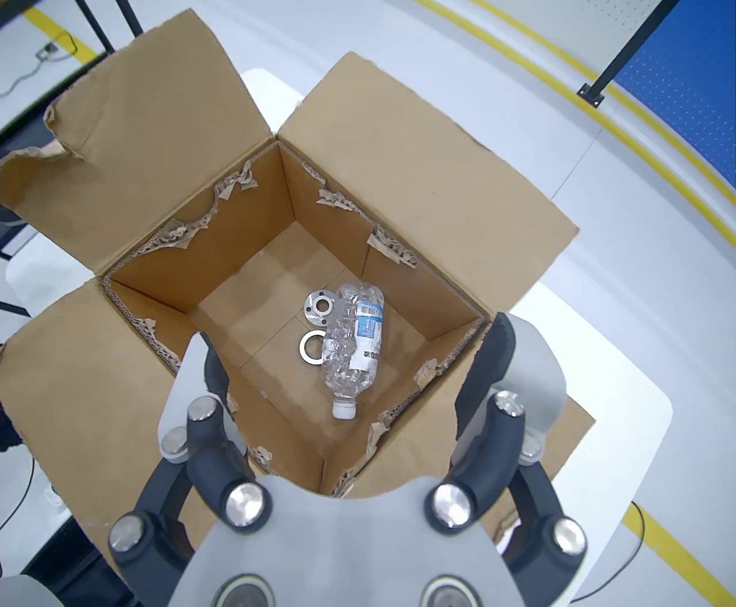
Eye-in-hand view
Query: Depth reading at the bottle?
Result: About 35.9 cm.
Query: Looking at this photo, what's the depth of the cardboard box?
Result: About 30.0 cm.
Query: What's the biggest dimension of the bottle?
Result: About 17.3 cm.
